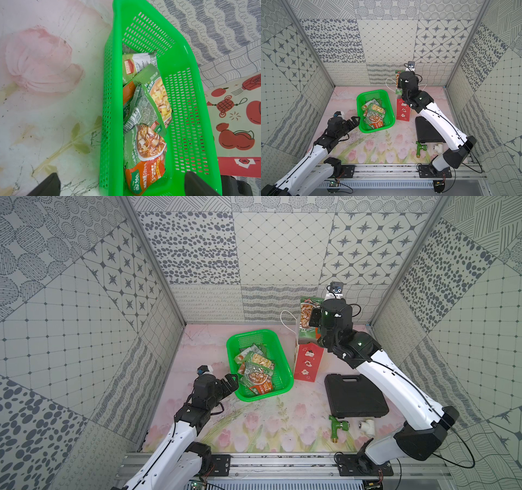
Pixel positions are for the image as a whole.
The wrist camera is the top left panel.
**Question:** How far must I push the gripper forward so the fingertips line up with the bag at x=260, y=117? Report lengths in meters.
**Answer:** Looks like 0.167 m.

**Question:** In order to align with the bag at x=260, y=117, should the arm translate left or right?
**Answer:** Hmm, right.

